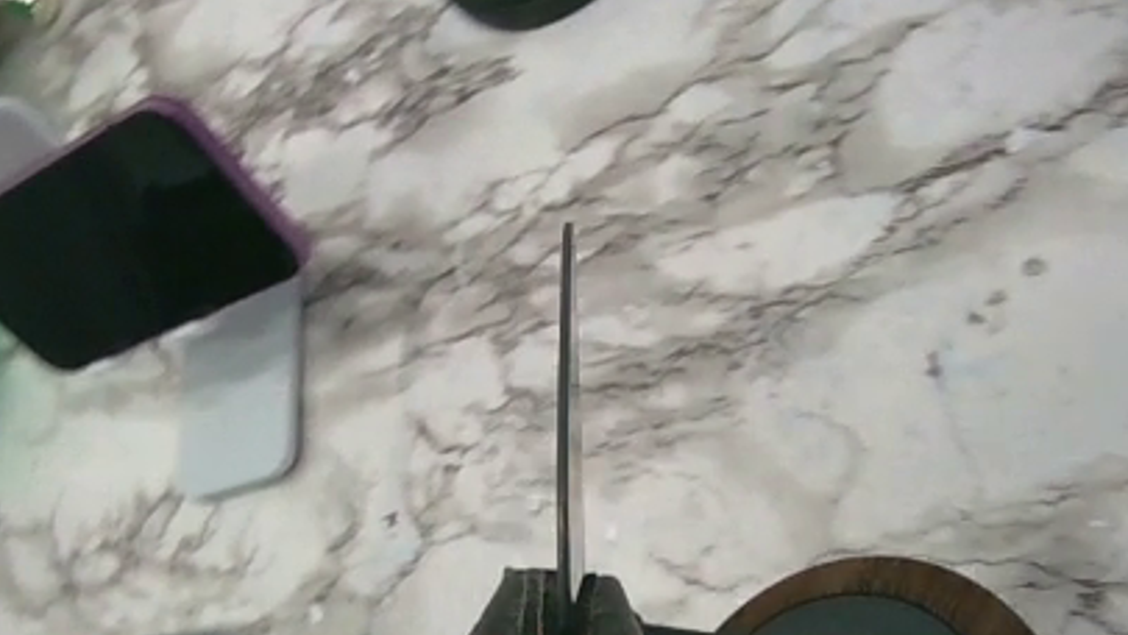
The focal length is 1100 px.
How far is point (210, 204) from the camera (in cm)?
34.9
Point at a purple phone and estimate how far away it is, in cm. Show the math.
Position in the image: (137, 232)
Edges: (58, 150), (165, 330)
Size in pixels = sqrt((165 - 58)**2 + (330 - 150)**2) = 209 px
Physical size ~ 7.4 cm
Depth = focal length * physical size / size in pixels = 1100 * 7.4 / 209 = 38.9 cm
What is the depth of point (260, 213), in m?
0.349
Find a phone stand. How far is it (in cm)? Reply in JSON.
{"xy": [243, 355], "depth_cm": 43.9}
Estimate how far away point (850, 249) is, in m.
0.312
